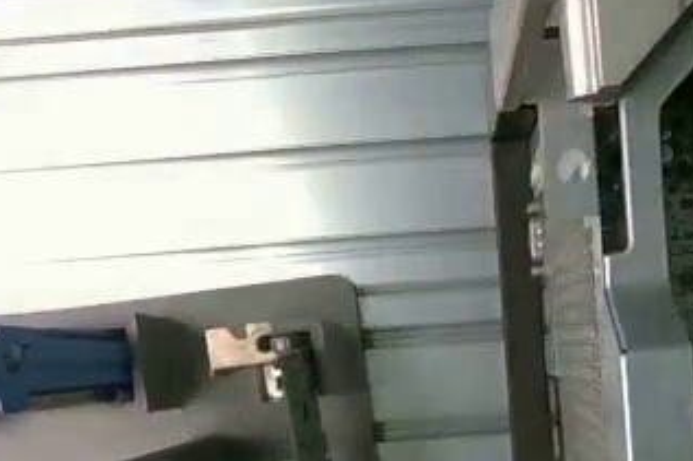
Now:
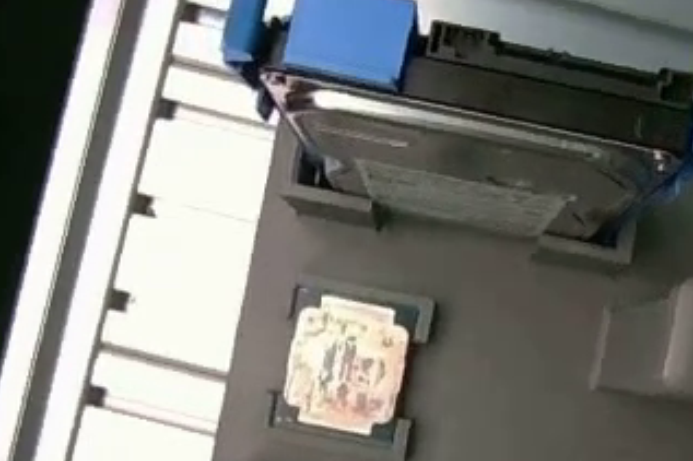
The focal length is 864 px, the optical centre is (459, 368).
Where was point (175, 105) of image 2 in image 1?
out of view
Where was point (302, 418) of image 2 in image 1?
out of view
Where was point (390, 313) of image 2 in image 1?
out of view
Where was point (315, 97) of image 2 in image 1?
out of view
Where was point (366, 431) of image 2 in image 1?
out of view
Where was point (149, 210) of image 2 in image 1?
out of view
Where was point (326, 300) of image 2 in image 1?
out of view
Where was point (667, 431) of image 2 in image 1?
out of view
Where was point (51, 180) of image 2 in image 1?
out of view
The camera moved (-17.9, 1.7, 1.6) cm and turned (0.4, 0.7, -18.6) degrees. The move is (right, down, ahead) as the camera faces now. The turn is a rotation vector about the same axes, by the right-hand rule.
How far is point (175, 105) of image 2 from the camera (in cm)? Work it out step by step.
In image 1: out of view, so can't triangulate
Depth by eye ≈ 34.7 cm
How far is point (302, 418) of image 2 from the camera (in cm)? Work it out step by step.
In image 1: out of view, so can't triangulate
Depth by eye ≈ 32.6 cm
